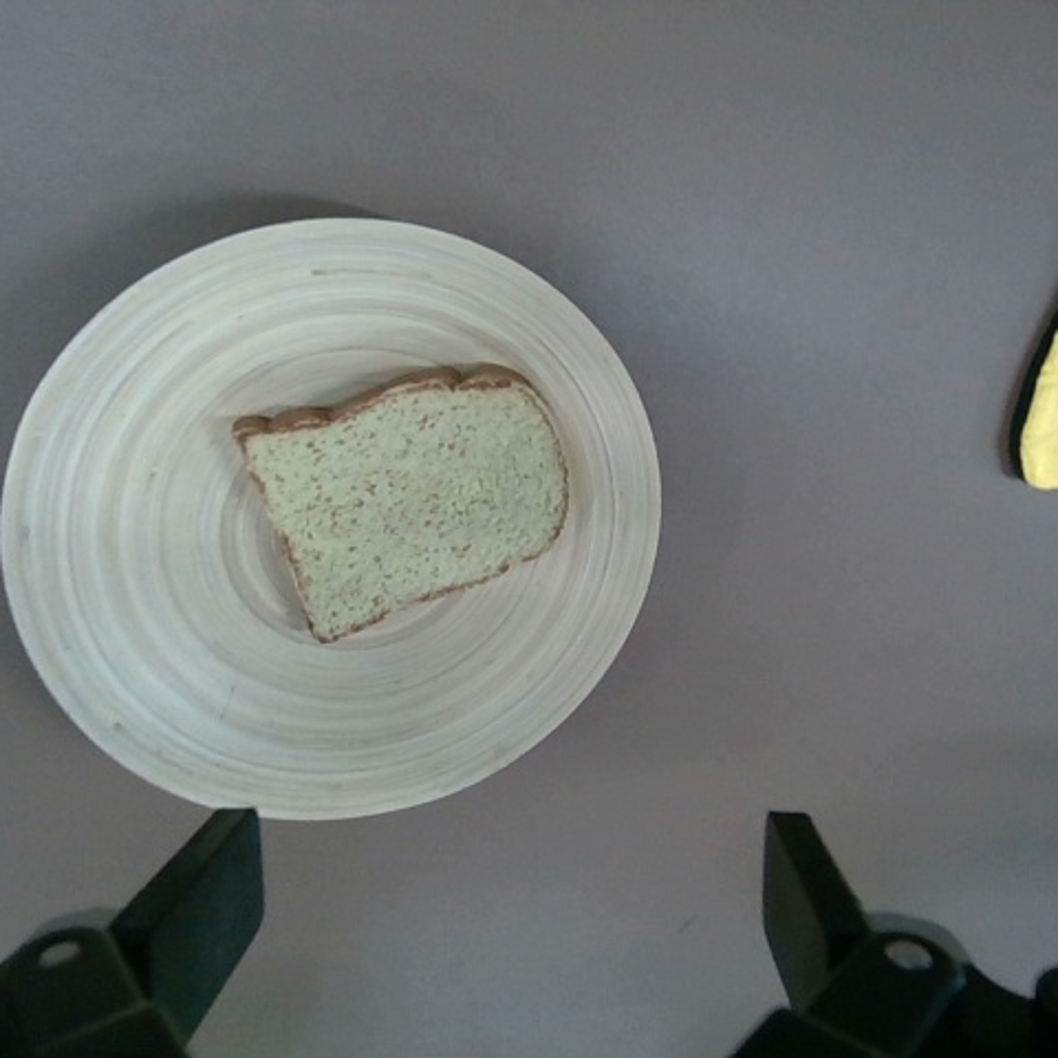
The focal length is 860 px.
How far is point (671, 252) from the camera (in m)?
0.442
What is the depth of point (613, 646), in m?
0.473
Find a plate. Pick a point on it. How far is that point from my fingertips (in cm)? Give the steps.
Where the fingertips would meet: pixel (513, 861), depth ≈ 16.4 cm
Plate: pixel (159, 618), depth ≈ 39.8 cm
Ahead = object depth - fingertip depth = 39.8 - 16.4 = 23.4 cm
Right of the fingertips ≈ -18.0 cm
Down from the fingertips ≈ -2.5 cm
Straight-line distance = sqrt(ahead^2 + right^2 + down^2) = sqrt(23.4^2 + (-18.0)^2 + (-2.5)^2) = 29.6 cm
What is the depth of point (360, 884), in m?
0.532
